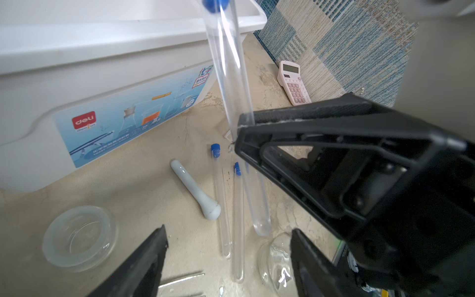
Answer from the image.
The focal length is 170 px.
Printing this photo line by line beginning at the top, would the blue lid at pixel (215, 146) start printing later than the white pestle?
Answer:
no
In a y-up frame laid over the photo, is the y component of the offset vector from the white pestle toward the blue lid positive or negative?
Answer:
positive
